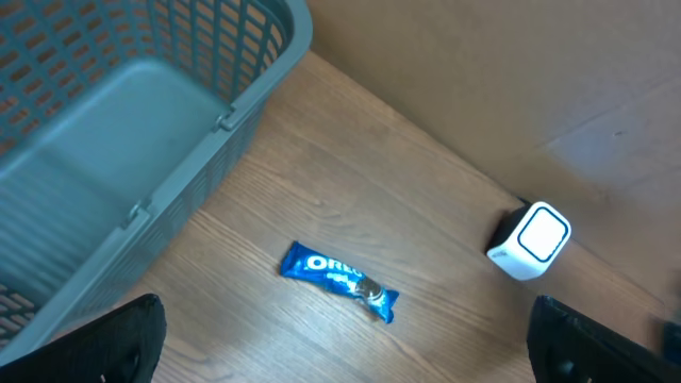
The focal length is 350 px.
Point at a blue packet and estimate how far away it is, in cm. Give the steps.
Pixel: (309, 266)
Edge pixels: (286, 257), (392, 305)
Apparent span = sqrt((392 - 286)**2 + (305 - 257)**2) = 116 px
Actual span ~ 17.9 cm
Depth = focal length * actual span / apparent span = 350 * 17.9 / 116 = 54.0 cm
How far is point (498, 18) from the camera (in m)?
0.472
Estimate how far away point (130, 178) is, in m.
0.503
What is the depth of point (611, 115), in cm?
49.0
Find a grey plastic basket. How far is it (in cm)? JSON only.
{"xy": [140, 79], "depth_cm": 54.8}
